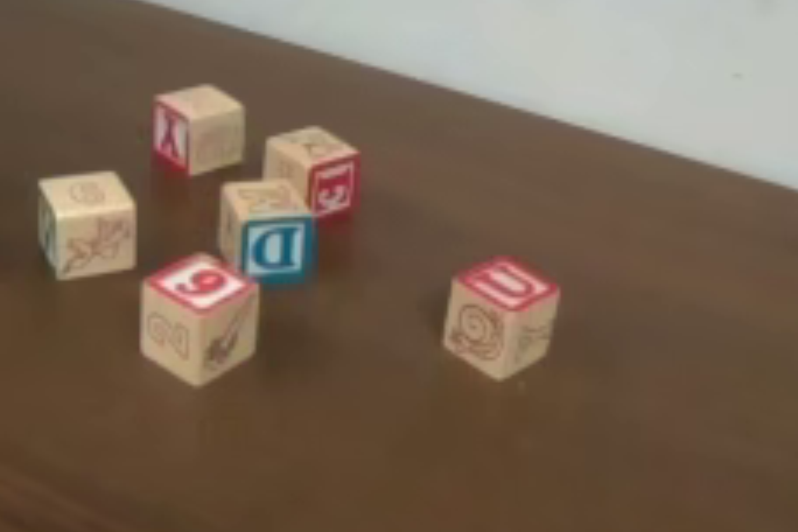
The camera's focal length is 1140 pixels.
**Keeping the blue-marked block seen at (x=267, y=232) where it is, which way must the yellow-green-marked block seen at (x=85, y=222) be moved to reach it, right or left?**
right

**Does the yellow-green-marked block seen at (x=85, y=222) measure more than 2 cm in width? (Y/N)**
Y

